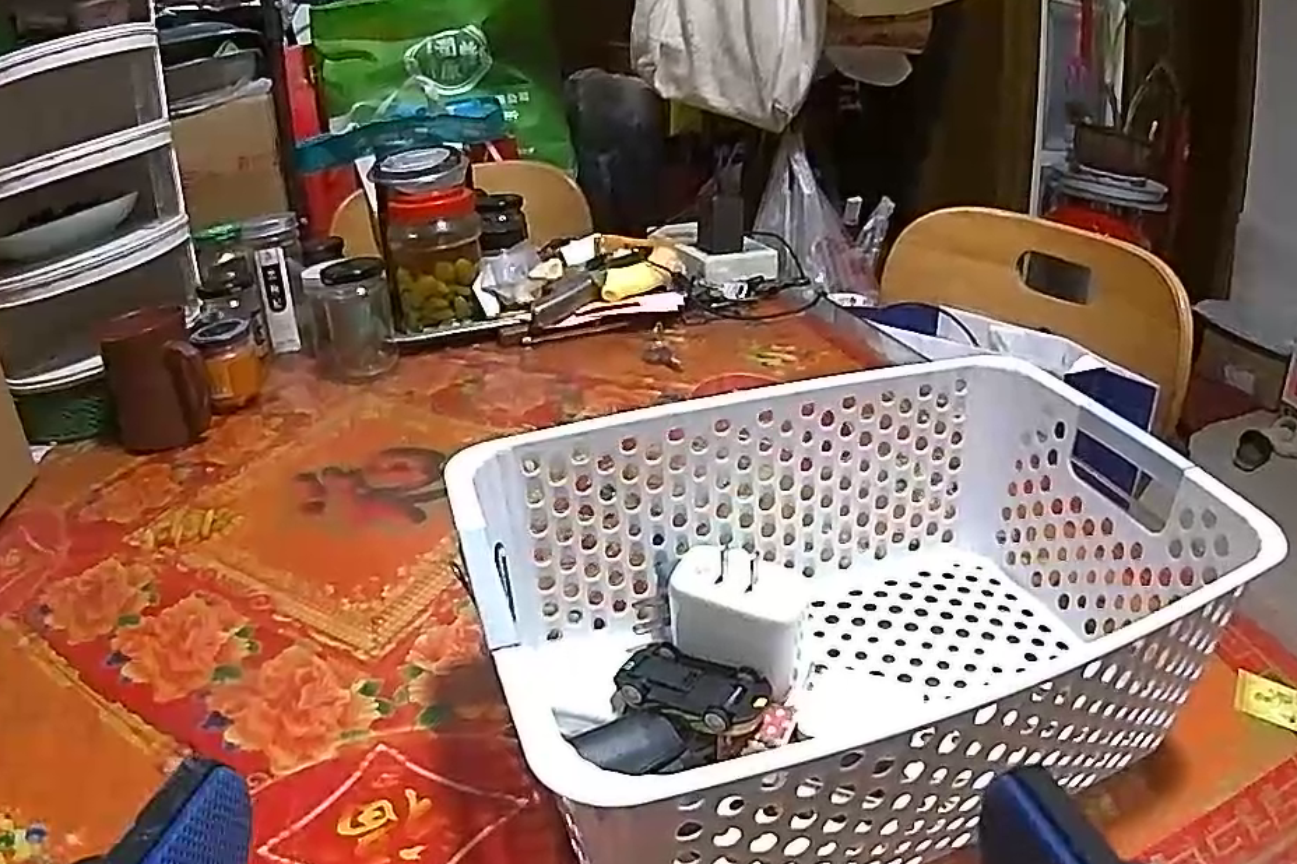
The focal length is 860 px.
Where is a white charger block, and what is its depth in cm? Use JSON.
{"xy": [735, 610], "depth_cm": 32.8}
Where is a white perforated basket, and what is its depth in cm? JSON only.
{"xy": [1015, 603], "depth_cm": 42.4}
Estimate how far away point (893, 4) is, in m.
0.91
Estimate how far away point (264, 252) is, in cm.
77.0
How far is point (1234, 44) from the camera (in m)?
2.12
